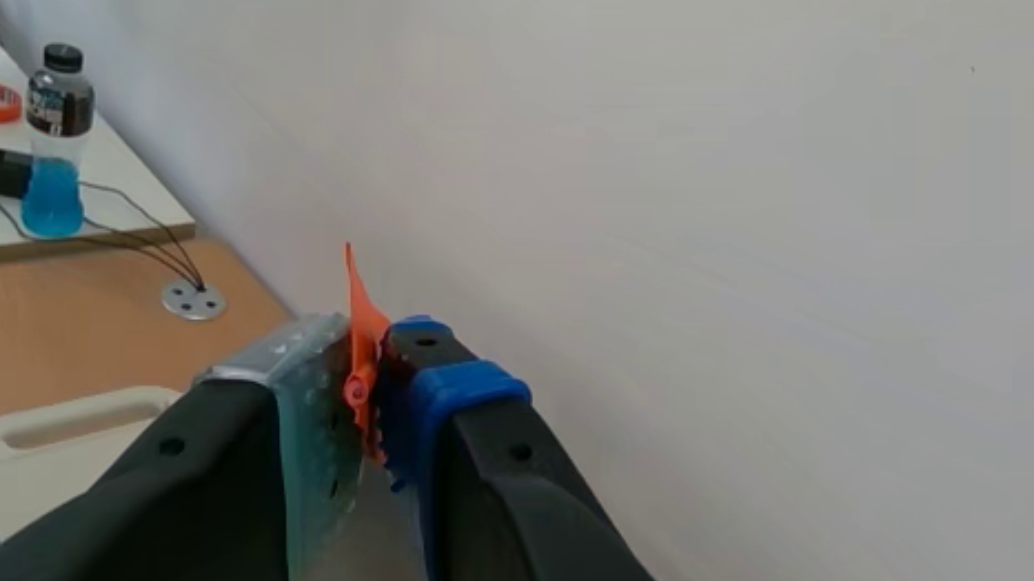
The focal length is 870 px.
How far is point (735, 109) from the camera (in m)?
0.62
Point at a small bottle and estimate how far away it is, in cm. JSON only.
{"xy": [61, 92], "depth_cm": 92.5}
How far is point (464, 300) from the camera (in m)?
0.85
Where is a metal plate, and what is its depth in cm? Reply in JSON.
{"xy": [189, 302], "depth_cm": 102.3}
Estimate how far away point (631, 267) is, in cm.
71.0
